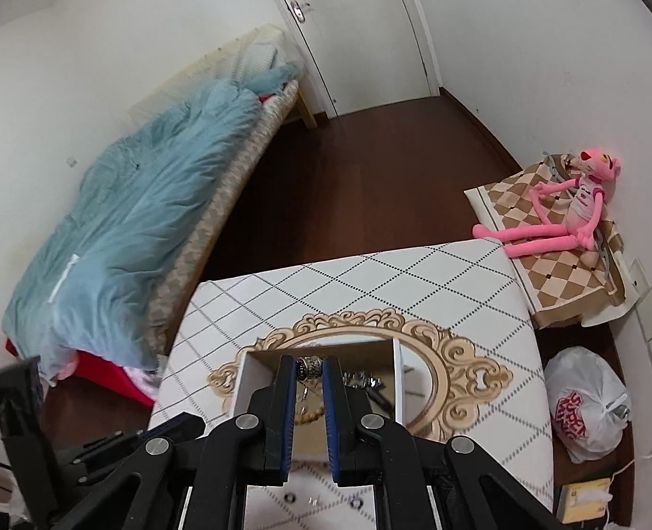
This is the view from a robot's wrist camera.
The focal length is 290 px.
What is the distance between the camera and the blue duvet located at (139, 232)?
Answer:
Approx. 0.585 m
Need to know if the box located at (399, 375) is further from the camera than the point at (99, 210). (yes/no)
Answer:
No
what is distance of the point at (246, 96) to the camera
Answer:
Approx. 1.261 m
